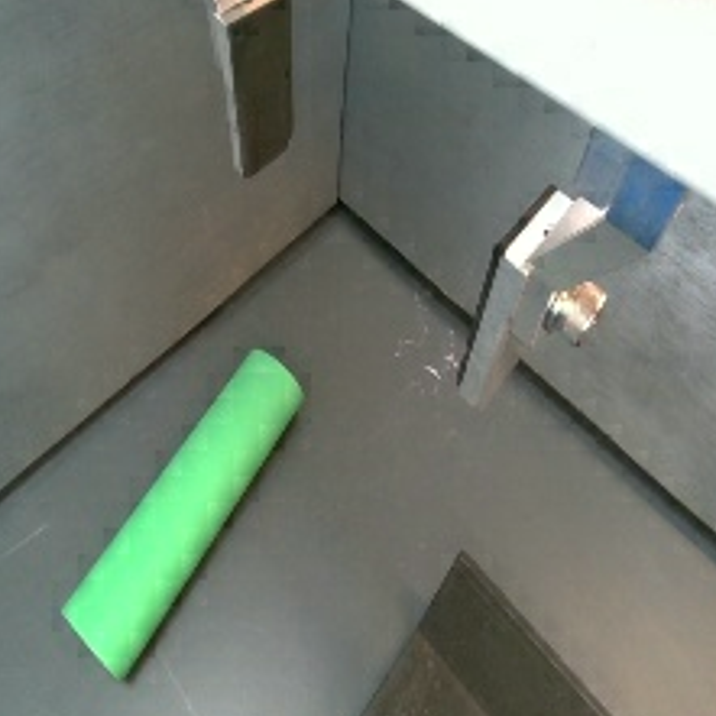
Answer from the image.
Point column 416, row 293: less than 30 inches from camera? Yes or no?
yes
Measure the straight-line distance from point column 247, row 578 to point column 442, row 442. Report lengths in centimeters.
13.3 centimeters
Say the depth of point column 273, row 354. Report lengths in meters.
0.347 meters
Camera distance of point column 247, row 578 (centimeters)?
27.8 centimeters
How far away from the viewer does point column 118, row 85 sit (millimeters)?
310 millimeters
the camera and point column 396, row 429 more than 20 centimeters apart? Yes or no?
yes
